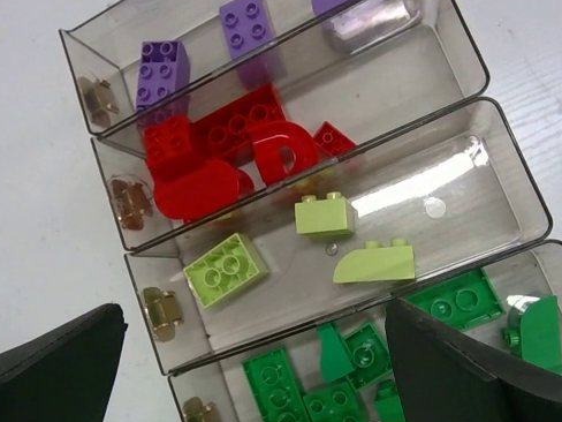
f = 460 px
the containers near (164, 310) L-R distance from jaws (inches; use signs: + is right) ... -2.5
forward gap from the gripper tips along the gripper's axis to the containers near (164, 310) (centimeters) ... 8.0
